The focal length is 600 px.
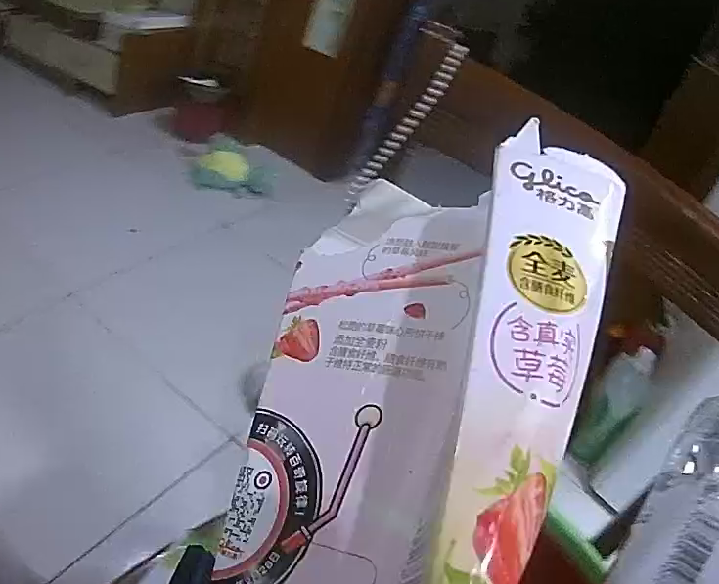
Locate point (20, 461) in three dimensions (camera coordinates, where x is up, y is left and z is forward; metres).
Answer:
(-0.301, 0.658, 0.997)

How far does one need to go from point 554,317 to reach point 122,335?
1.39 metres

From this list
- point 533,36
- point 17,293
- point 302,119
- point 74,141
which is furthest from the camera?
point 533,36

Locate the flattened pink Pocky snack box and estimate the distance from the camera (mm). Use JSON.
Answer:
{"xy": [386, 539], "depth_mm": 88}

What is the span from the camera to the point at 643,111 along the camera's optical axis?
10.893 ft

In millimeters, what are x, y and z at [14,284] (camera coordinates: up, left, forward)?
(56, 871, 1357)

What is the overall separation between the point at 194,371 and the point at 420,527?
1.32m

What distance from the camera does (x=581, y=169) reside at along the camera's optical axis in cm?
10.6

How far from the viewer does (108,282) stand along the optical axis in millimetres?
1475

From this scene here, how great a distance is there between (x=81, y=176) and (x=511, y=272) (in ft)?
6.59

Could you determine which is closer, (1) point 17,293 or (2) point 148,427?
(2) point 148,427

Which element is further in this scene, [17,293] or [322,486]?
[17,293]

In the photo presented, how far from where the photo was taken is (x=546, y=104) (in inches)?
17.78

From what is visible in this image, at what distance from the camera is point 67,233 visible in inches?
61.96

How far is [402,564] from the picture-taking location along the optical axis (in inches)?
3.35

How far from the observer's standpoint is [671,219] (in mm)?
422

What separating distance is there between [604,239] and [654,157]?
9.160 ft

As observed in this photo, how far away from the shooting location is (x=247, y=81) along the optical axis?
2.25 m
